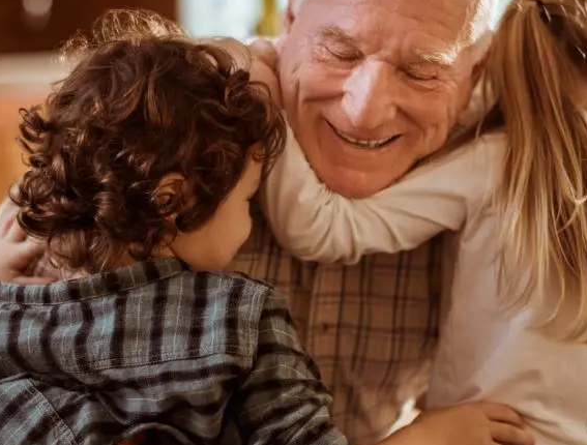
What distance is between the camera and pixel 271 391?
117cm

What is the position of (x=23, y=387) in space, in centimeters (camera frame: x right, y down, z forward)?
(-27, 17, 122)

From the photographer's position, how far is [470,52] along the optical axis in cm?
143

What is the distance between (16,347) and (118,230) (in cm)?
16

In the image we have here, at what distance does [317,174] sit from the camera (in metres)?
1.44

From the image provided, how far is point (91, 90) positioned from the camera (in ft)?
4.02

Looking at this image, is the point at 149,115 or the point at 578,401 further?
the point at 578,401

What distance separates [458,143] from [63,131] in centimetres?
50

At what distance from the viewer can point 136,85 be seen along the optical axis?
1203 mm

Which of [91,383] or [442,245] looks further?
[442,245]

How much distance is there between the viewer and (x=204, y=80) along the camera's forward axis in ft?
4.07

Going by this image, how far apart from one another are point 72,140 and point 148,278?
6.3 inches

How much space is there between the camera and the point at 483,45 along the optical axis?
4.77 feet

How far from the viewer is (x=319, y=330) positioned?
1577 millimetres

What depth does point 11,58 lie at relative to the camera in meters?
4.16

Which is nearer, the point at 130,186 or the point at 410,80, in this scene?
the point at 130,186

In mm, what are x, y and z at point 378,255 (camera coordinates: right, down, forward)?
(112, 43, 1579)

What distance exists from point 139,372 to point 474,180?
466 mm

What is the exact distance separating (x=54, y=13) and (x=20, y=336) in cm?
334

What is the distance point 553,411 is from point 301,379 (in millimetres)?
384

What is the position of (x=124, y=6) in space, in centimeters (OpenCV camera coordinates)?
(-60, -76, 421)
